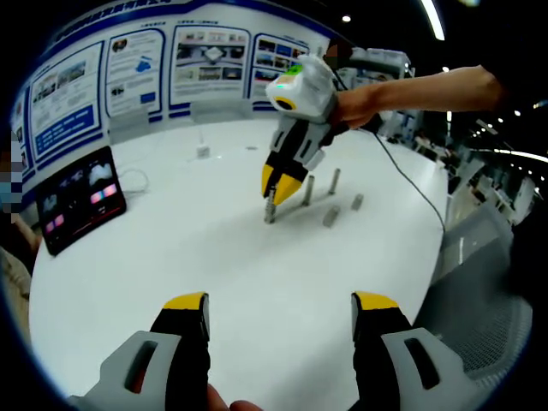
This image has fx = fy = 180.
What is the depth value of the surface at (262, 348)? About 135 millimeters.
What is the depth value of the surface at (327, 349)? About 136 millimeters.
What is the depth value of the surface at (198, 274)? About 193 millimeters.
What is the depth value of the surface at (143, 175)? About 376 millimeters.
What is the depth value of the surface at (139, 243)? About 211 millimeters.
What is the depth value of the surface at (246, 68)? About 1726 millimeters.
